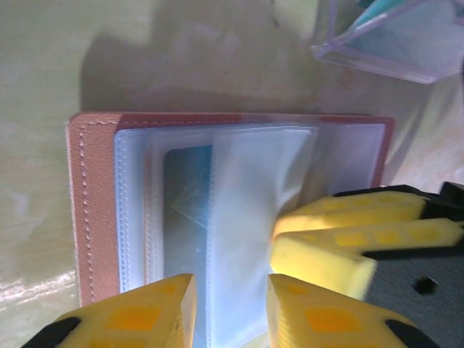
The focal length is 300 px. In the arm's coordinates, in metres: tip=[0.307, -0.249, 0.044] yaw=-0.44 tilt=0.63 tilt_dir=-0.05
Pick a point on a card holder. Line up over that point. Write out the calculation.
Card holder: at (235, 176)
Going straight down, the gripper lands at: (202, 244)
Error right in the picture ~ 0.013 m
Error up in the picture ~ 0.024 m
Picture right, in the arm's axes = (cos(yaw), sin(yaw)) = (cos(-0.44), sin(-0.44)) = (0.905, -0.426)
Picture up, in the arm's axes = (-sin(yaw), cos(yaw)) = (0.426, 0.905)
Move = error right * picture right + error up * picture up = 0.013 * (0.905, -0.426) + 0.024 * (0.426, 0.905) = (0.022, 0.016) m
Goal = tip + move = (0.307, -0.249) + (0.022, 0.016) = (0.329, -0.233) m
Length of the move = sqrt(0.022**2 + 0.016**2) = 0.027 m
Lined up already (within 0.02 m)? 0.027 >= 0.02, so no
